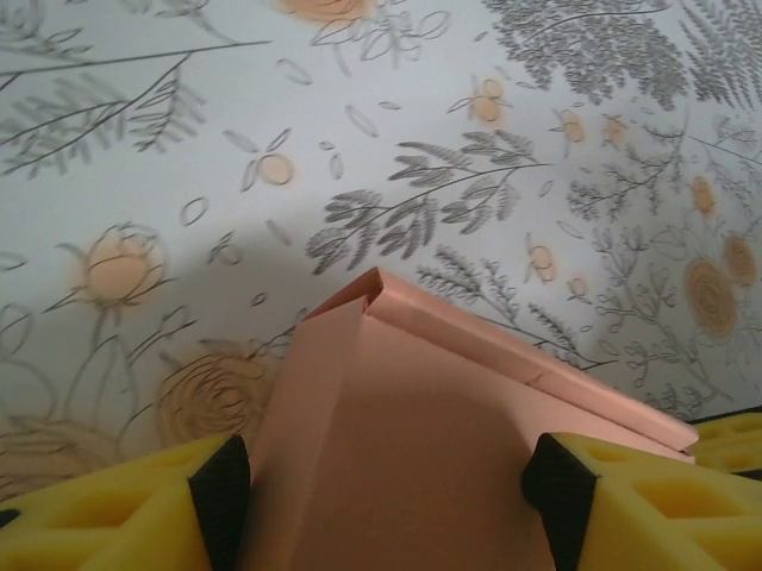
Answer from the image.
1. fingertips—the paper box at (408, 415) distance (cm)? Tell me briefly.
The straight-line distance between the gripper tips and the paper box at (408, 415) is 1.5cm.
